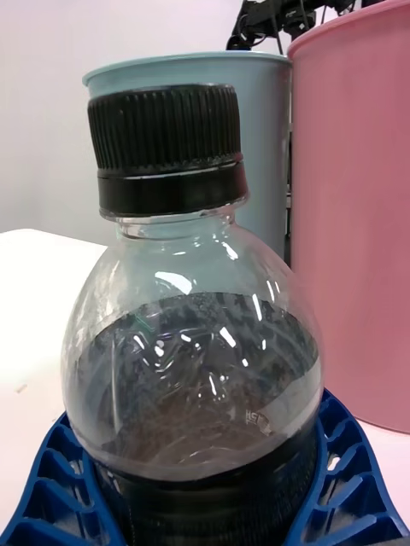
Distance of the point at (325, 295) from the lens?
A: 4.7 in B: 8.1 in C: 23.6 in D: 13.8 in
B
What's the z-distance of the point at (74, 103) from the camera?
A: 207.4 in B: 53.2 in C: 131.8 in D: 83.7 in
B
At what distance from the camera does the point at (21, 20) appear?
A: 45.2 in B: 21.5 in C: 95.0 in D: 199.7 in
A
